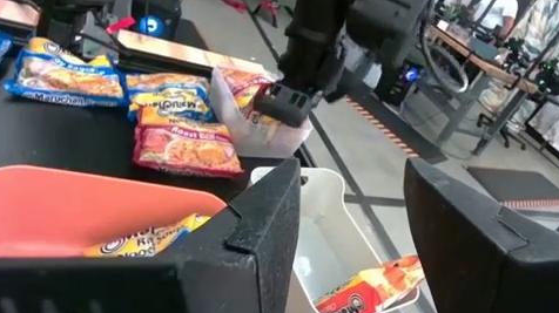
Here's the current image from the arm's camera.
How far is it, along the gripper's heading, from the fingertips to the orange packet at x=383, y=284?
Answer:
15 centimetres
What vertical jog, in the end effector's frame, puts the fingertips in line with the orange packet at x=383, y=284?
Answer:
down by 18 centimetres
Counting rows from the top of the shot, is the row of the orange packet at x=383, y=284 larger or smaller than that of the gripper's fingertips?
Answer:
larger
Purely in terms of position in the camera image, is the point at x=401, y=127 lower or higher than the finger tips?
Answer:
higher
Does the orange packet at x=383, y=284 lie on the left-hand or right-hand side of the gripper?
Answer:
right
